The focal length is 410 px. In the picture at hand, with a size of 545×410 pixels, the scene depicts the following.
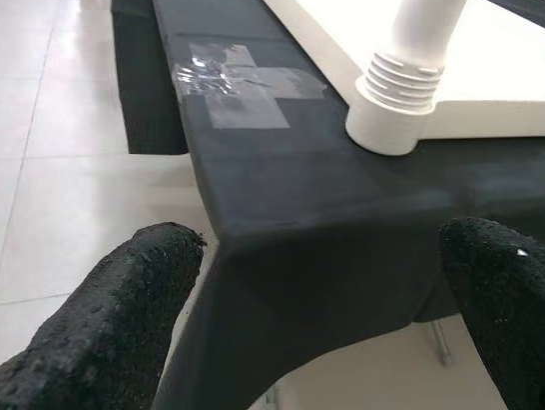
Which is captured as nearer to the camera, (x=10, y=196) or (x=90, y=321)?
(x=90, y=321)

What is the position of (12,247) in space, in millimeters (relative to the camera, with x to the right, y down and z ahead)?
(-622, 102, 996)

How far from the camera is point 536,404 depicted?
6.6 centimetres

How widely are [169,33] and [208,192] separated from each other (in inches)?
9.42

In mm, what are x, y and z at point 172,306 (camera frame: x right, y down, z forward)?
(-21, 21, 87)

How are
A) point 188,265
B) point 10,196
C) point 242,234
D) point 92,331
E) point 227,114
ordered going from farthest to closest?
point 10,196 > point 227,114 > point 242,234 > point 188,265 > point 92,331

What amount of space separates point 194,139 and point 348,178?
4.21 inches

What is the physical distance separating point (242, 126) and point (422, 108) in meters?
0.125

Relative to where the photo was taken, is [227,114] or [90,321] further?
[227,114]

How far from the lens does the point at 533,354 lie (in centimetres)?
6.6

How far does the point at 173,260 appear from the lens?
8.9 centimetres

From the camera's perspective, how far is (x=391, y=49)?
25.2 cm

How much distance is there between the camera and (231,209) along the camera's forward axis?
230 mm

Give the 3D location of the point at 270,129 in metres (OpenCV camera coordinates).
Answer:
(-0.001, -0.055, 0.298)

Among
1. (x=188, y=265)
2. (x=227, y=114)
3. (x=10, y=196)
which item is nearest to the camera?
(x=188, y=265)

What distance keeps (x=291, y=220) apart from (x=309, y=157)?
0.063 m

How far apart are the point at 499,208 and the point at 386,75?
0.388 feet

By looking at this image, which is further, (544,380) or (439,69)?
(439,69)

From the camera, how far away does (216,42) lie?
0.405 metres

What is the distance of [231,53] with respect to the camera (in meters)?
0.388

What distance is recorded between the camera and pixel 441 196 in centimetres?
26.3

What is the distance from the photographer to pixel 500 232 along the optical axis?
0.273 ft

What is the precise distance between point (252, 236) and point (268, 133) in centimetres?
10.1
